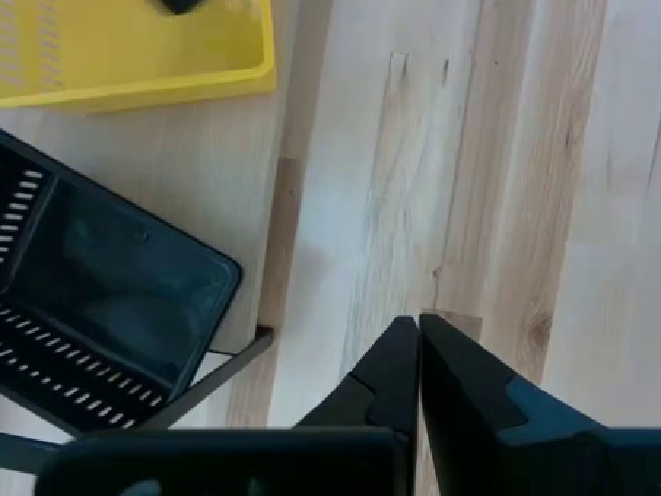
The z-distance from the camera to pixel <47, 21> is 299mm.
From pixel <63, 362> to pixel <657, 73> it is 394mm.
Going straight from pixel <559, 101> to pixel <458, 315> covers 153mm.
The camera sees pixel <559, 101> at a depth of 292mm.
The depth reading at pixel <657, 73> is 280mm.
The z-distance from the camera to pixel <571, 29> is 290mm.
